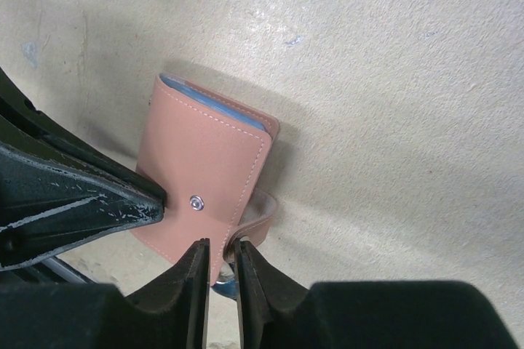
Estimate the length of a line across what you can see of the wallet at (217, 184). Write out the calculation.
Physical size ≈ 8.1 cm
Edge pixels: (136, 167), (270, 196)
Size in pixels = √((270 - 136)² + (196 - 167)²) = 137 px
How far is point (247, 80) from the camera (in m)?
0.164
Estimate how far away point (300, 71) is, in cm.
15.2
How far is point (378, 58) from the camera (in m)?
0.137
